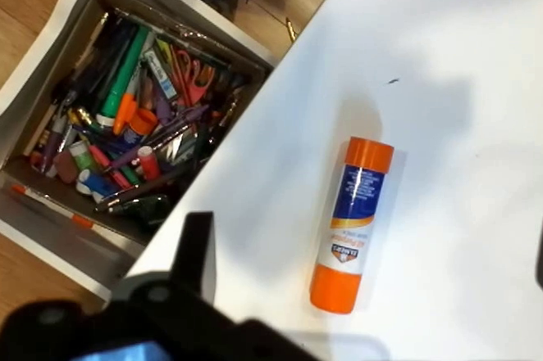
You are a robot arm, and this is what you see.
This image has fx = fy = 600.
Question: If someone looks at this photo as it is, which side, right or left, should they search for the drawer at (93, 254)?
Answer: left

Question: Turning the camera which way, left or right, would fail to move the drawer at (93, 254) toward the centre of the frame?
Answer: right

